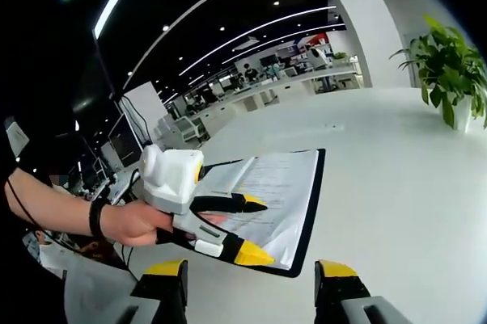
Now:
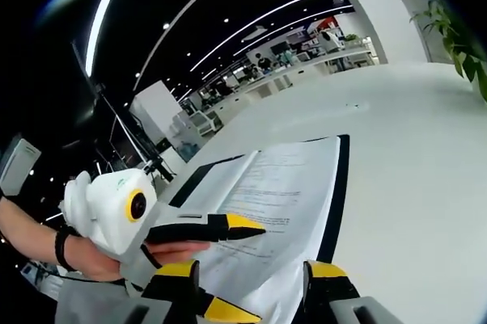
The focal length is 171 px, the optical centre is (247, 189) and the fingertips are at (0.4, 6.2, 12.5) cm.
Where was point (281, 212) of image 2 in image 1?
[277, 197]
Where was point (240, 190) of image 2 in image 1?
[245, 184]
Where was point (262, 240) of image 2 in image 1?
[265, 214]
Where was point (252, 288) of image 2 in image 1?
[267, 241]
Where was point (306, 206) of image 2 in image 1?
[294, 194]
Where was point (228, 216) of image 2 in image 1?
[244, 195]
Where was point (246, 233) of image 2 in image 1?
[254, 209]
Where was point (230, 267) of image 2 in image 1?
[244, 232]
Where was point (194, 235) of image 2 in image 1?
[221, 207]
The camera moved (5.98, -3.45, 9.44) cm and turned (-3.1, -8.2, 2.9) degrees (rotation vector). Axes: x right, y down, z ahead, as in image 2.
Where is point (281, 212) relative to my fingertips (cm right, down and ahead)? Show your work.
Same point in image 1: (277, 197)
Lens distortion: small
Without the rotation = (277, 197) rotated by (3.1, 8.2, -2.9) degrees = (303, 186)
Shift in y = 186 − 212 = -26 px
Pixels from centre = 186 − 189 = -3 px
Depth = (focal length × move down − pixels from centre × move ahead) / shift = (171 × (-3.45) − (-3) × 9.44) / (-26) = (-589.95 − (-28.32)) / (-26) = -561.63 / (-26) = 21.6 cm
Right of the camera = (x − centre x) × depth / focal length = (281 − 247) × 21.6 / 171 = 4.3 cm
Down from the camera = (y − centre y) × depth / focal length = (212 − 189) × 21.6 / 171 = 2.9 cm
Offset = (right, down, depth) − fingertips = (4.3, 2.9, 21.6) − (0.4, 6.2, 12.5) = (3.9, -3.3, 9.1) cm
Would the fingertips close on that exact spot? no
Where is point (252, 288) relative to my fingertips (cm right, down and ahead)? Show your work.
Same point in image 1: (267, 241)
Lens distortion: too large to triangulate
Estimated depth ≈ 14.7 cm
Right of the camera ≈ 0.5 cm
Down from the camera ≈ 9.7 cm
Offset = (right, down, depth) − fingertips = (0.5, 9.7, 14.7) − (0.4, 6.2, 12.5) = (0.1, 3.5, 2.2) cm
Would the fingertips close on that exact spot? no
